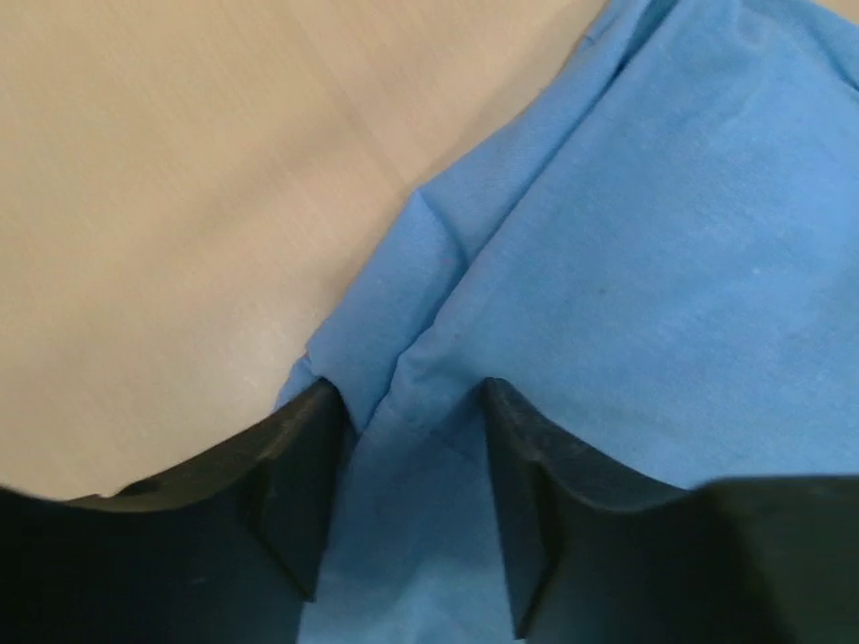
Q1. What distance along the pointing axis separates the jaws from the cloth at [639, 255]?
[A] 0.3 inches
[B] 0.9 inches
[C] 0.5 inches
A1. B

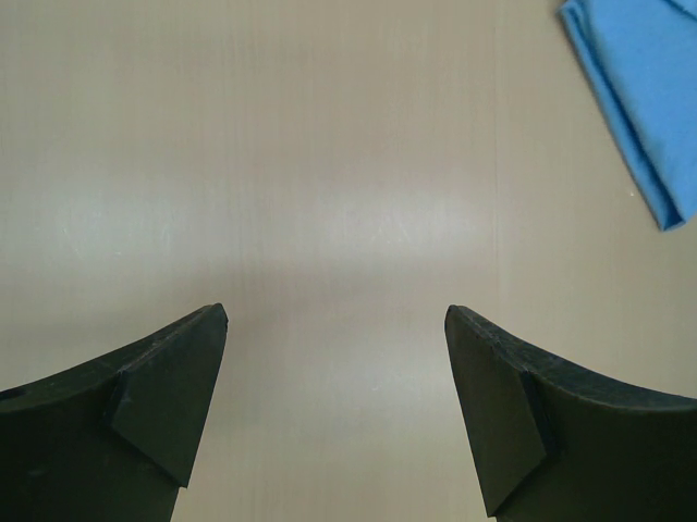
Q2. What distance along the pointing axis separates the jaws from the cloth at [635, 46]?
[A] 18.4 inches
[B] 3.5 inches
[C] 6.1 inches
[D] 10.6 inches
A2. D

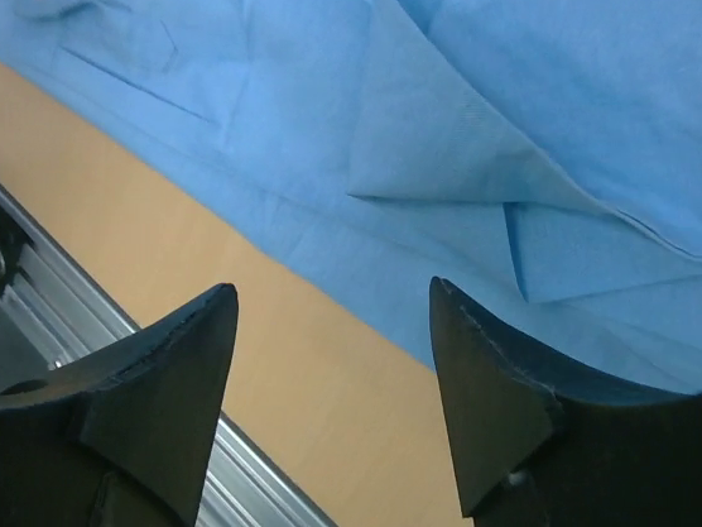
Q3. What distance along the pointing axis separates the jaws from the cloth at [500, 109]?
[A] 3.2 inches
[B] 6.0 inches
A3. A

